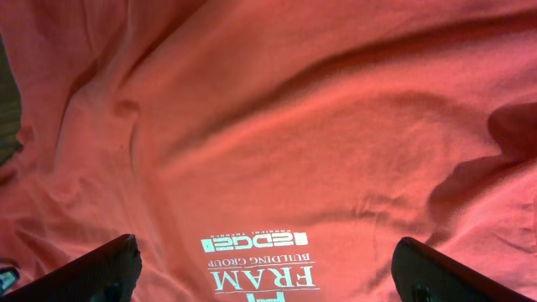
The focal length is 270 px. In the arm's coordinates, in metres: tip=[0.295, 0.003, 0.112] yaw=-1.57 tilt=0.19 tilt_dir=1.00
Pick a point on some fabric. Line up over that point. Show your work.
Fabric: at (269, 133)
Where the gripper would land: (292, 144)
Offset right in the image ≈ -0.018 m
Offset up in the image ≈ 0.008 m
Image right, in the arm's axes = (cos(yaw), sin(yaw)) = (cos(-1.57), sin(-1.57)) = (0.001, -1.000)
Image up, in the arm's axes = (-sin(yaw), cos(yaw)) = (1.000, 0.001)
Move = offset right * image right + offset up * image up = -0.018 * (0.001, -1.000) + 0.008 * (1.000, 0.001) = (0.008, 0.018) m
Goal = tip + move = (0.295, 0.003) + (0.008, 0.018) = (0.303, 0.021) m
Length of the move = sqrt(0.008^2 + 0.018^2) = 0.01970 m
Already lined up (within 0.02 m)? 0.01970 < 0.02, so yes
